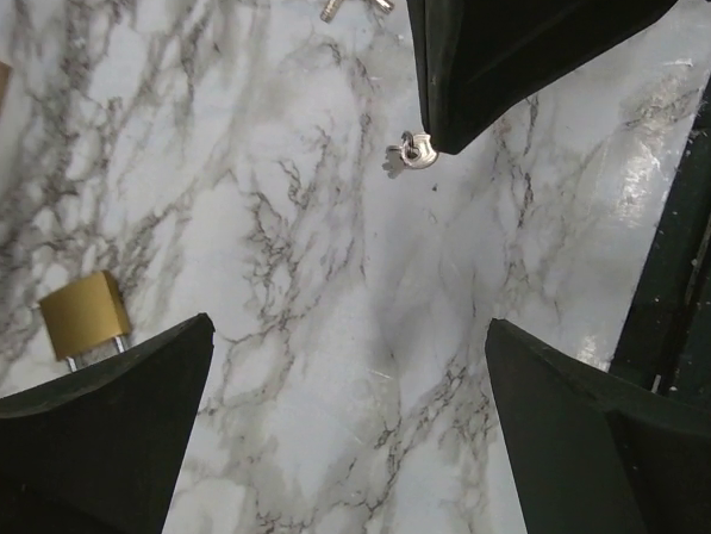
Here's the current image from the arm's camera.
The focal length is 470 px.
Along the viewing direction, how far away is pixel x=247, y=527 in millimeters? No need to be exact.
290 mm
Along the viewing direction, how far away is pixel x=76, y=6 in millimeters? No need to be exact.
345 mm
Along the viewing direction, how far away is pixel x=653, y=106 in millimeters? No need to be exact.
241 mm
Along the viewing direction, how far away is pixel x=151, y=320 in millimeters? No need to be exact.
315 mm
Along the viewing direction, how far away is pixel x=580, y=417 in millimeters? No need to be exact.
84 mm
Along the viewing direction, how far away is pixel x=412, y=418 in millimeters? No need to be exact.
266 mm
